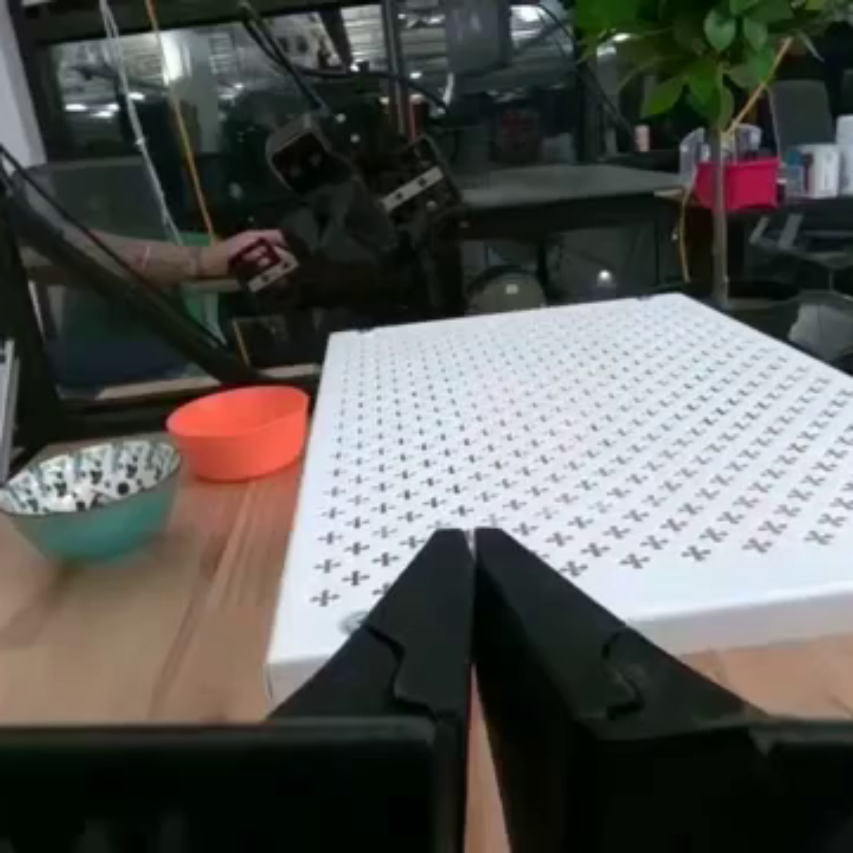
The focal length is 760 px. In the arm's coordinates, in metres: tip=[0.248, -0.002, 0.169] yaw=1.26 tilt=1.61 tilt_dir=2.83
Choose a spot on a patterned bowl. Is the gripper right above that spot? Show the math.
Patterned bowl: pixel (86, 510)
Spot straight below the gripper: (509, 843)
Offset right in the picture ~ -0.227 m
Offset up in the picture ~ 0.333 m
Picture right, in the arm's axes = (cos(yaw), sin(yaw)) = (cos(1.26), sin(1.26)) = (0.306, 0.952)
Picture up, in the arm's axes = (-sin(yaw), cos(yaw)) = (-0.952, 0.306)
Move = offset right * picture right + offset up * picture up = -0.227 * (0.306, 0.952) + 0.333 * (-0.952, 0.306) = (-0.386, -0.114) m
Target = tip + move = (0.248, -0.002) + (-0.386, -0.114) = (-0.138, -0.116) m
Length of the move = sqrt((-0.386)**2 + (-0.114)**2) = 0.402 m
Lined up (within 0.02 m)? 0.402 >= 0.02, so no
